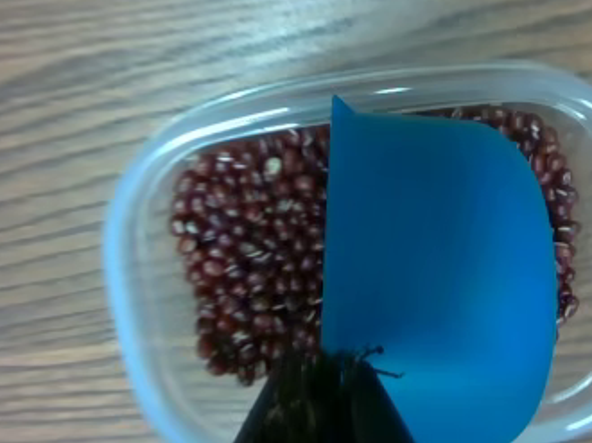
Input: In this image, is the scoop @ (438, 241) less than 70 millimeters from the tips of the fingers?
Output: yes
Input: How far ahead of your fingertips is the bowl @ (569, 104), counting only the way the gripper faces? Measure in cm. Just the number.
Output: 8.4
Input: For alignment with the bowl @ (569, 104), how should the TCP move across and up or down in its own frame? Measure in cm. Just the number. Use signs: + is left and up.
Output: -6.4, 2.2
